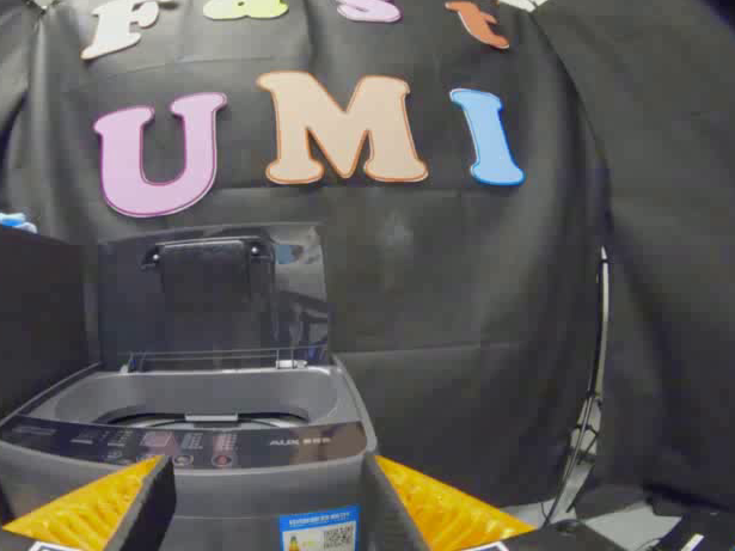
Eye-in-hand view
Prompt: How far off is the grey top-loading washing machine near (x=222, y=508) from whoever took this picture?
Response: About 8.6 in from the camera.

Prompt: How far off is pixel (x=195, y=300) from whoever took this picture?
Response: About 20.8 in from the camera.

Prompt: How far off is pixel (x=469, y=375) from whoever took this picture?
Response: About 32.7 in from the camera.

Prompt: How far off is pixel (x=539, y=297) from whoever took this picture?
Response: About 34.9 in from the camera.

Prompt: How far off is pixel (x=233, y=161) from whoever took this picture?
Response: About 28.3 in from the camera.

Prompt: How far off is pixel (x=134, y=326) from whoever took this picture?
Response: About 20.1 in from the camera.

